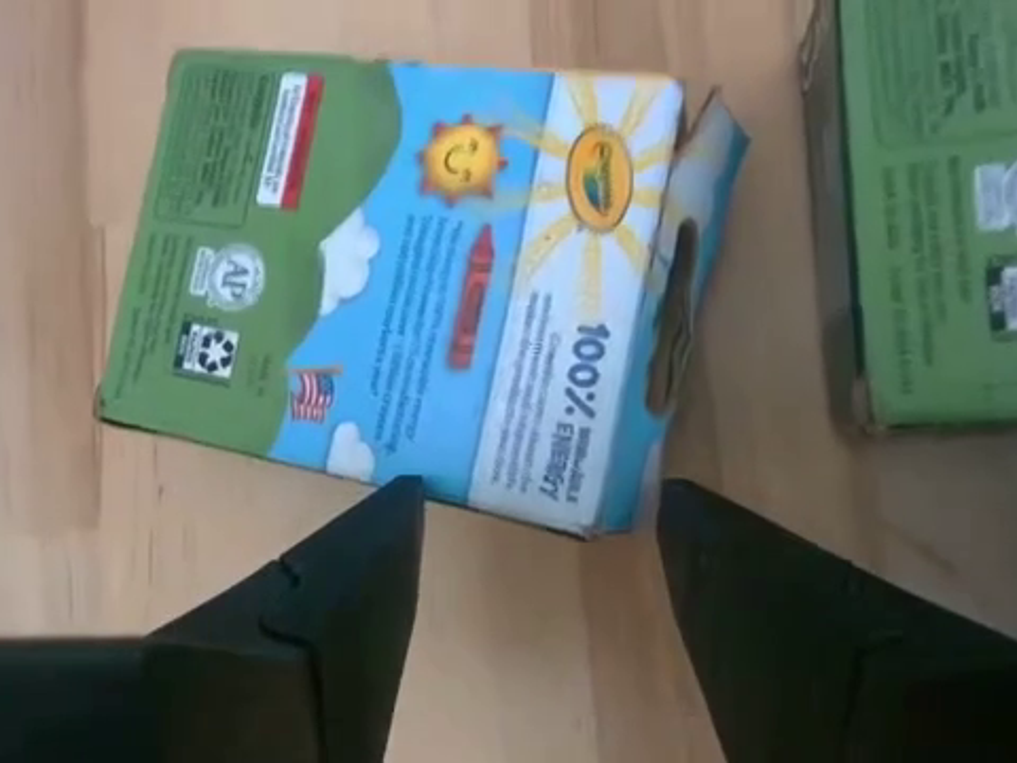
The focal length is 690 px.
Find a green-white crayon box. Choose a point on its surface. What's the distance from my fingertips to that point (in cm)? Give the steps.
Where the fingertips would meet: at (556, 501), depth ≈ 10.9 cm
Green-white crayon box: at (418, 287), depth ≈ 10.9 cm
Ahead = object depth - fingertip depth = 10.9 - 10.9 = 0.0 cm
Right of the fingertips ≈ -2.2 cm
Down from the fingertips ≈ -3.4 cm
Distance = √(ahead² + right² + down²) = √(0.0² + (-2.2)² + (-3.4)²) = 4.0 cm
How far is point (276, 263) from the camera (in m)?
0.117
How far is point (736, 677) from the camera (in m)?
0.084
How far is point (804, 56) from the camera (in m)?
0.123
